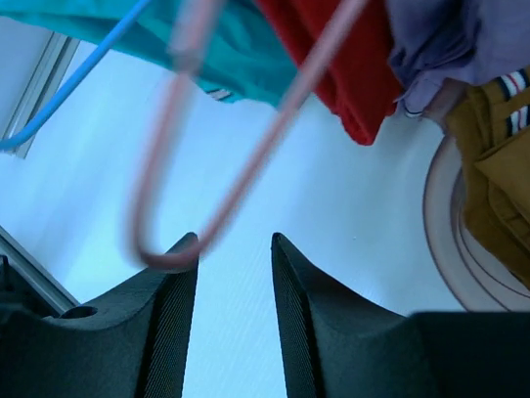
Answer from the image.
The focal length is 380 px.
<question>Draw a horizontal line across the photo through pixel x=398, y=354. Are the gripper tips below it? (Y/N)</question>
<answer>N</answer>
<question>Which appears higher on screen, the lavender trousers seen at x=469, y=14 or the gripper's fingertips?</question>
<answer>The lavender trousers seen at x=469, y=14</answer>
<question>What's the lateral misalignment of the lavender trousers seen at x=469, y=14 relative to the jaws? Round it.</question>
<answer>Right by 13 cm</answer>
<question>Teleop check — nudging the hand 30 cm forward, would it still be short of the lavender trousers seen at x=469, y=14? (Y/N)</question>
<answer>N</answer>
